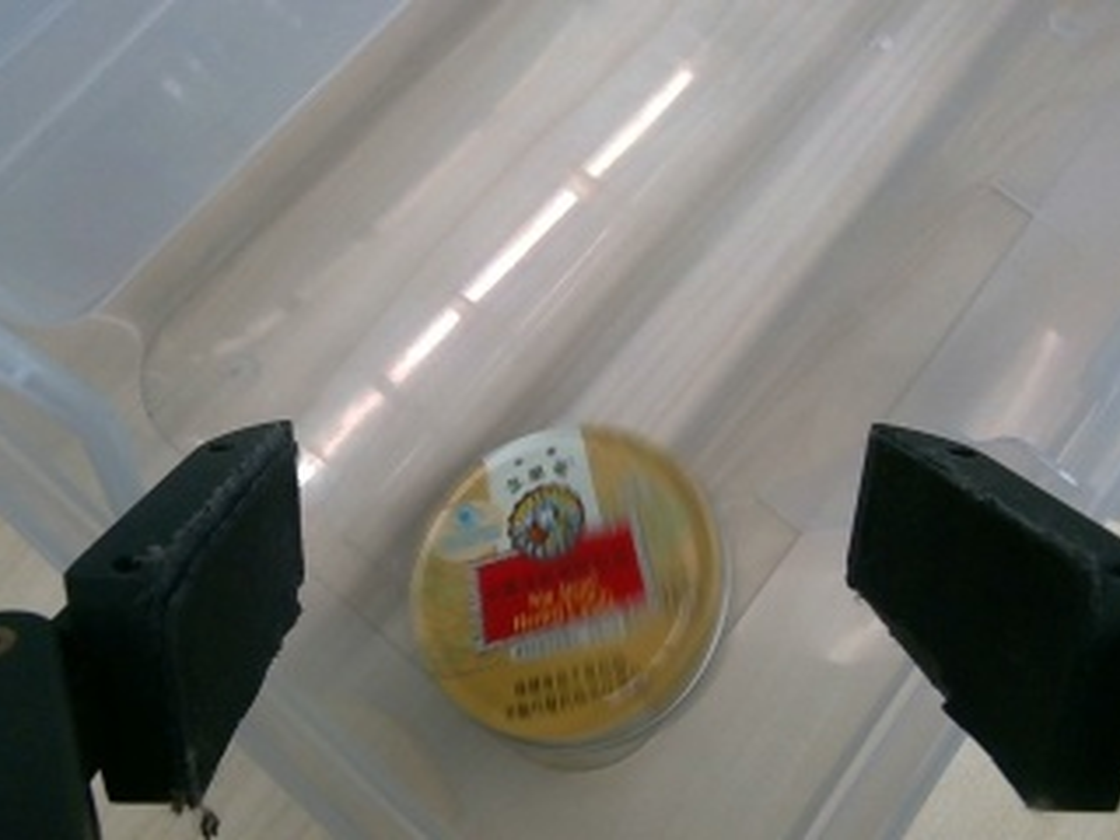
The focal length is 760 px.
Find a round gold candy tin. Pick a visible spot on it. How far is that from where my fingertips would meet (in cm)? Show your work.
Where the fingertips would meet: at (576, 470), depth ≈ 11.4 cm
Round gold candy tin: at (568, 575), depth ≈ 17.9 cm
Forward = object depth − fingertip depth = 17.9 − 11.4 = 6.5 cm
Right of the fingertips ≈ 0.4 cm
Down from the fingertips ≈ 2.9 cm
Total distance = √(forward² + right² + down²) = √(6.5² + 0.4² + 2.9²) = 7.1 cm
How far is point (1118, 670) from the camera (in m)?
0.065
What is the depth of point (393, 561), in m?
0.202
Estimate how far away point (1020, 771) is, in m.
0.072
